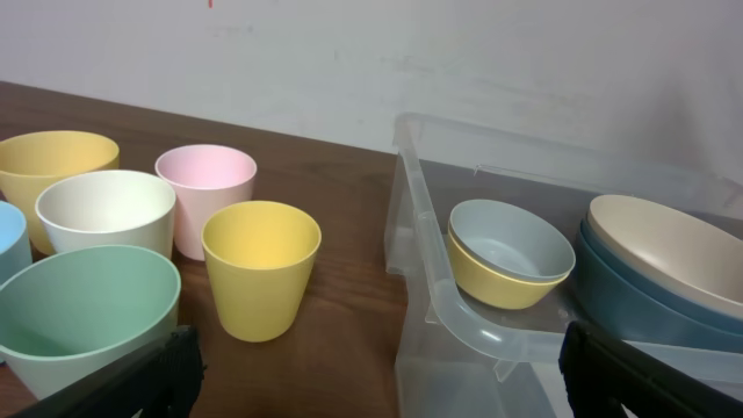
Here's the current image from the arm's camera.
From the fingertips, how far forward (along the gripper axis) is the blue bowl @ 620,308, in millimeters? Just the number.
179

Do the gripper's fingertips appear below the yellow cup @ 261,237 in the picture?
yes

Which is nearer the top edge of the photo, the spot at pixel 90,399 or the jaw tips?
the jaw tips

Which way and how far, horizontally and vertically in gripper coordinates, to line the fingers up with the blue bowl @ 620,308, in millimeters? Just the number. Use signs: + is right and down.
(210, 143)

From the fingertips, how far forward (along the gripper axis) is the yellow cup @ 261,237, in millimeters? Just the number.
182

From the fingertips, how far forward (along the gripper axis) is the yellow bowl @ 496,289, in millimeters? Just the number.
192

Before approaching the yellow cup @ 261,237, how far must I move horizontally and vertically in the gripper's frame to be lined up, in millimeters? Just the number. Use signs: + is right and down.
(-87, 76)

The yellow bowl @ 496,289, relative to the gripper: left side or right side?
right

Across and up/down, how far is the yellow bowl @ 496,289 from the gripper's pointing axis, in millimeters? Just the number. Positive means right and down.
(106, 133)

